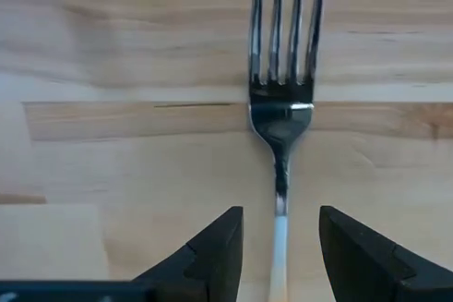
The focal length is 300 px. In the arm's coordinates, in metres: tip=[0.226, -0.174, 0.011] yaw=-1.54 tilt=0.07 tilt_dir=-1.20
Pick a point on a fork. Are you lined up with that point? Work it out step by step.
Fork: at (280, 97)
Going straight down, the gripper lands at: (277, 194)
Offset right in the image ≈ 0.000 m
Offset up in the image ≈ 0.042 m
Image right, in the arm's axes = (cos(yaw), sin(yaw)) = (cos(-1.54), sin(-1.54)) = (0.031, -1.000)
Image up, in the arm's axes = (-sin(yaw), cos(yaw)) = (1.000, 0.031)
Move = offset right · image right + offset up · image up = 0.000 · (0.031, -1.000) + 0.042 · (1.000, 0.031) = (0.042, 0.001) m
Target = tip + move = (0.226, -0.174) + (0.042, 0.001) = (0.268, -0.173) m
Length of the move = √(0.042² + 0.001²) = 0.042 m
Lined up (within 0.02 m)? 0.042 ≥ 0.02, so no
